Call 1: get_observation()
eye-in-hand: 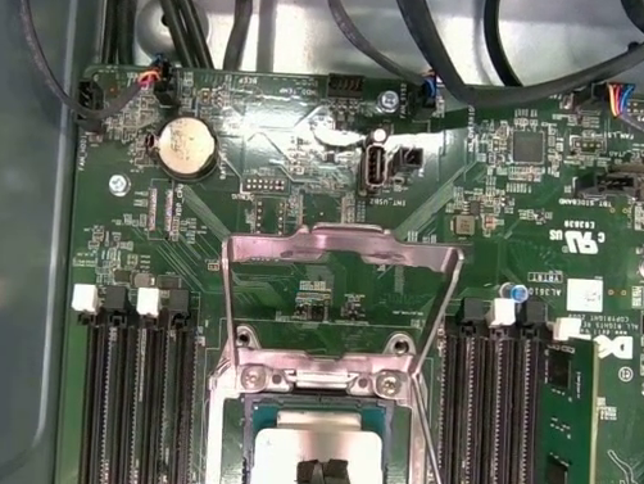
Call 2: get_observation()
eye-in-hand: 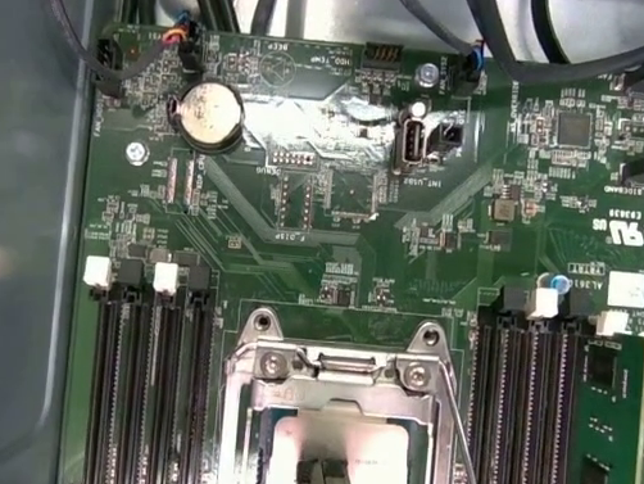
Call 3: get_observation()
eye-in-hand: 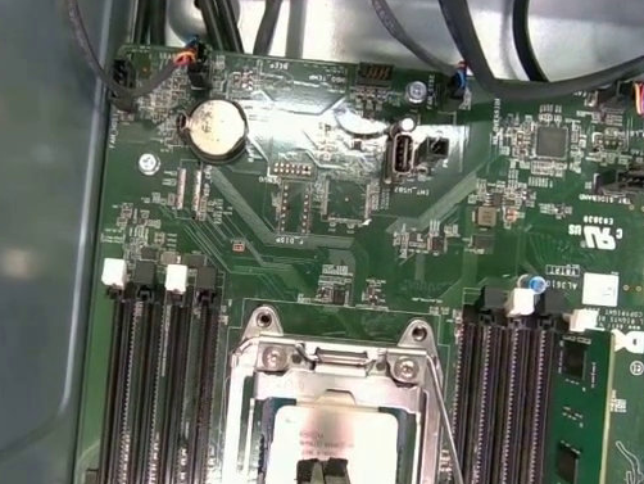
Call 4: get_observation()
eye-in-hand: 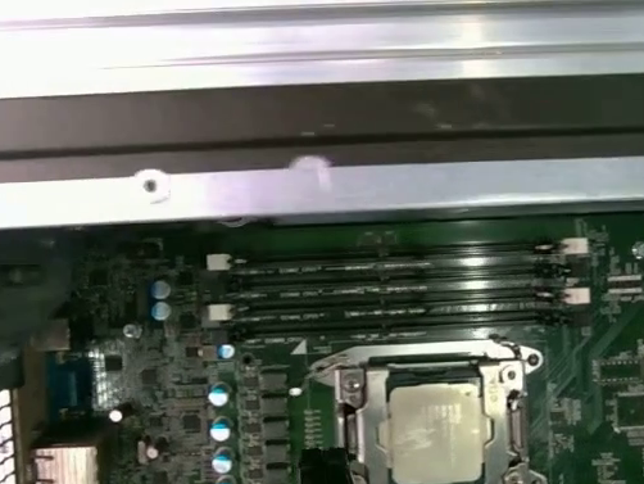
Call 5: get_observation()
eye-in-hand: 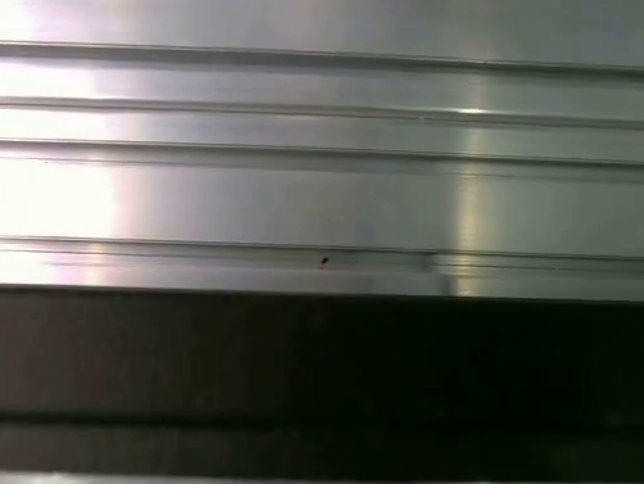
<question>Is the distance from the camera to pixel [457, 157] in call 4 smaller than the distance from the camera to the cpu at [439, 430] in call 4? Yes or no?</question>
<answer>Yes.</answer>
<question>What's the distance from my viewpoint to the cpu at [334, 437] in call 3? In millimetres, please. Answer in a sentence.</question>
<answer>The depth of the cpu at [334, 437] in call 3 is 172 millimetres.</answer>
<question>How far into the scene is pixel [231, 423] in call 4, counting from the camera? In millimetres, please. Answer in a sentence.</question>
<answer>Relative to the camera, pixel [231, 423] in call 4 sits at a depth of 217 millimetres.</answer>
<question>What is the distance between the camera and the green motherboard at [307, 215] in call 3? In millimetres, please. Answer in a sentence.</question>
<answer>From the lens, the green motherboard at [307, 215] in call 3 is about 187 millimetres away.</answer>
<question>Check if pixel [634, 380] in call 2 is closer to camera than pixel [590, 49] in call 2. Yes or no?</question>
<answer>Yes.</answer>
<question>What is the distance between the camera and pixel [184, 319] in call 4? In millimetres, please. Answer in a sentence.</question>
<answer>Judging by eye, pixel [184, 319] in call 4 is 218 millimetres from the camera.</answer>
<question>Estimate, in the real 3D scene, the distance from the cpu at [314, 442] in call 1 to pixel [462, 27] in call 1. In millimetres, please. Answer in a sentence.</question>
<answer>Pixel [462, 27] in call 1 lies at a distance from the cpu at [314, 442] in call 1 of about 168 millimetres.</answer>
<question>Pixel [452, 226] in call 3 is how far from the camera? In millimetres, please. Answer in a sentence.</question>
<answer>The range from the camera to pixel [452, 226] in call 3 is 190 millimetres.</answer>
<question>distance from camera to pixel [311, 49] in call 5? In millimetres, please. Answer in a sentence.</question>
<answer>The z-distance from the camera to pixel [311, 49] in call 5 is 205 millimetres.</answer>
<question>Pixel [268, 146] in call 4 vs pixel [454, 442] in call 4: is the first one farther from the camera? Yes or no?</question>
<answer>No.</answer>
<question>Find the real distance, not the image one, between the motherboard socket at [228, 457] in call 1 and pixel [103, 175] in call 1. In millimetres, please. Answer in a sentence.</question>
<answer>As the crow flies, the motherboard socket at [228, 457] in call 1 to pixel [103, 175] in call 1 is 109 millimetres.</answer>
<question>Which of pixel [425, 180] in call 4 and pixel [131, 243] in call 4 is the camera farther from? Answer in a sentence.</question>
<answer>Of pixel [425, 180] in call 4 and pixel [131, 243] in call 4, the camera is farther from pixel [131, 243] in call 4.</answer>
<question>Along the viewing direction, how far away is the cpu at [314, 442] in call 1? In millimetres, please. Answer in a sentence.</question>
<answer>The range from the camera to the cpu at [314, 442] in call 1 is 166 millimetres.</answer>
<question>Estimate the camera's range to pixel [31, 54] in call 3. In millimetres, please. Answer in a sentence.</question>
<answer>The picture puts pixel [31, 54] in call 3 at a depth of 134 millimetres.</answer>
